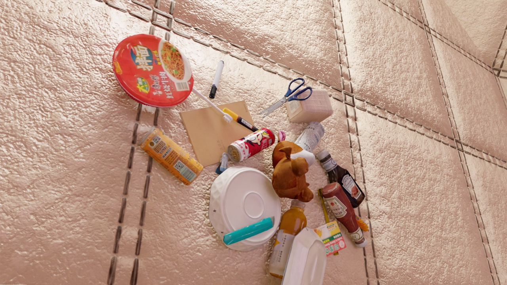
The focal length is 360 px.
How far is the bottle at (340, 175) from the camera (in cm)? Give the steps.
Edges: (317, 154), (362, 201)
Real size ≈ 19.9 cm
Size in the image = sqrt((362 - 317)^2 + (201 - 154)^2) = 65 px
Distance = focal length * real size / size in the image = 360 * 19.9 / 65 = 110.2 cm
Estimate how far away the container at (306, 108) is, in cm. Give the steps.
Edges: (285, 106), (331, 106)
Real size ≈ 14.1 cm
Size in the image = 331 - 285 = 46 px
Distance = focal length * real size / size in the image = 360 * 14.1 / 46 = 110.3 cm
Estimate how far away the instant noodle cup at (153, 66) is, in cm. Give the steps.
Edges: (113, 70), (191, 70)
Real size ≈ 18.5 cm
Size in the image = 191 - 113 = 78 px
Distance = focal length * real size / size in the image = 360 * 18.5 / 78 = 85.4 cm
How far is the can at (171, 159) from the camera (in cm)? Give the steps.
Edges: (145, 134), (196, 178)
Real size ≈ 15.0 cm
Size in the image = sqrt((196 - 145)^2 + (178 - 134)^2) = 67 px
Distance = focal length * real size / size in the image = 360 * 15.0 / 67 = 80.6 cm
